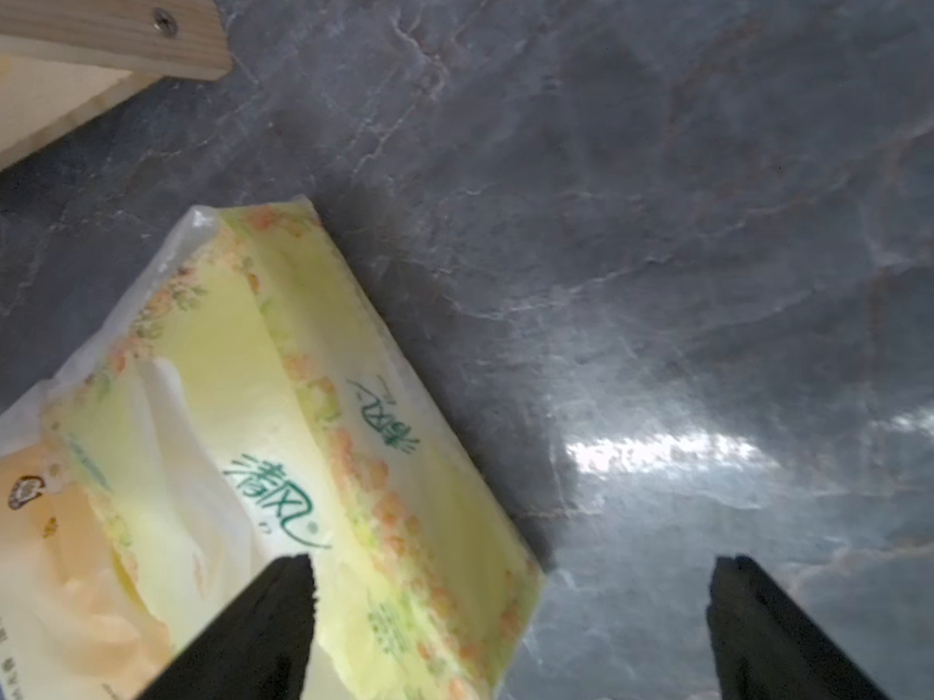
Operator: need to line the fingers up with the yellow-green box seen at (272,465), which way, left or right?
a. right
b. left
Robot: b
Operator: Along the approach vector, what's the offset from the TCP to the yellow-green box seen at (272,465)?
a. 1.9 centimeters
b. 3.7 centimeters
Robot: b
